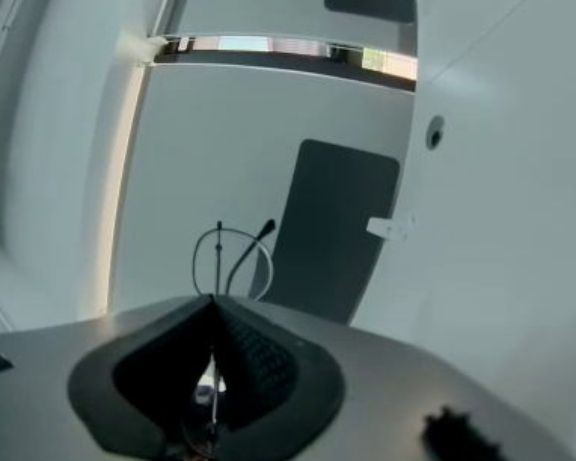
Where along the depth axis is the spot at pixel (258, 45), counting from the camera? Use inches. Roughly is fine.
It's about 28in away.

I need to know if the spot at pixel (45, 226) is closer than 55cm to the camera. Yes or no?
No

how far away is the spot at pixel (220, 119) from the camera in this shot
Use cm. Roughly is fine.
Depth: 68cm.

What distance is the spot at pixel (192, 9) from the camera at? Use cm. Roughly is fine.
61cm, roughly.

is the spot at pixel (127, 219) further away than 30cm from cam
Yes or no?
Yes

